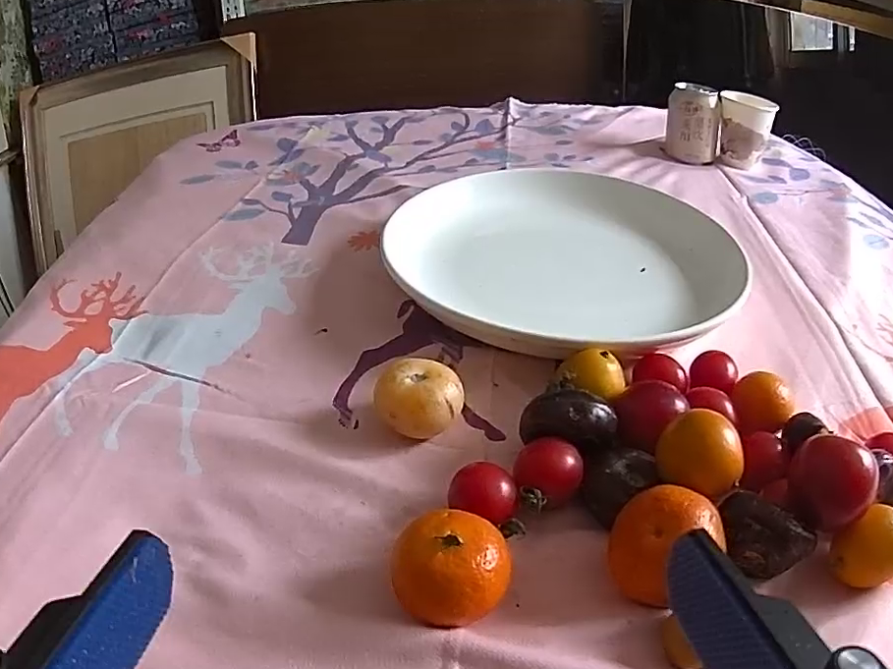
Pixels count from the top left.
Operator: Would the paper cup need a longer hook than the pale yellow round fruit at (418, 398) to pull it in to the camera?
Robot: yes
Operator: Measured horizontally, which side edge of the photo is a longer distance from the paper cup: right or left?
Robot: left
Operator: Sweeping your eyes across the image from left to right, which do you reach first, the paper cup or the pale yellow round fruit at (418, 398)?
Robot: the pale yellow round fruit
